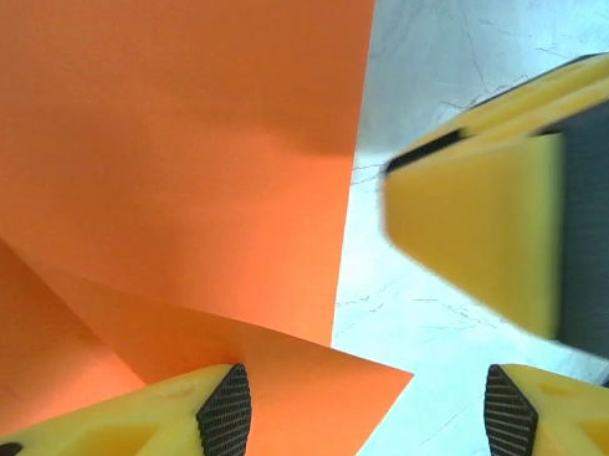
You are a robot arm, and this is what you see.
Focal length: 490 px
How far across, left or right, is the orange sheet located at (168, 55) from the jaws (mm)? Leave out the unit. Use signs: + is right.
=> -42
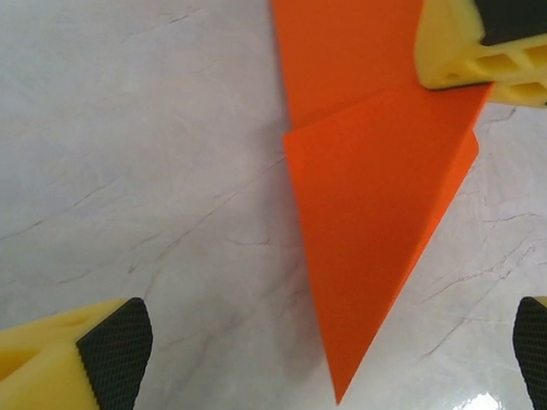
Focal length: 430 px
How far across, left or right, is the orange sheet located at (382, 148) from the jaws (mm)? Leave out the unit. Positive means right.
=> 17
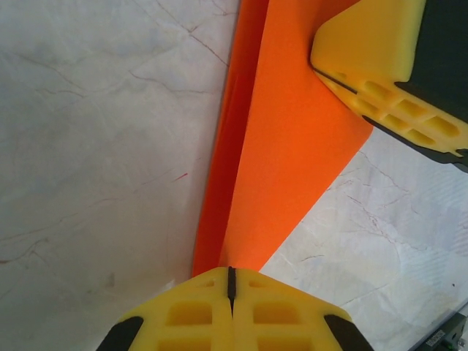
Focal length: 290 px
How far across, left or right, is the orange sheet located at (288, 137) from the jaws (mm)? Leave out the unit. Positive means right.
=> 21
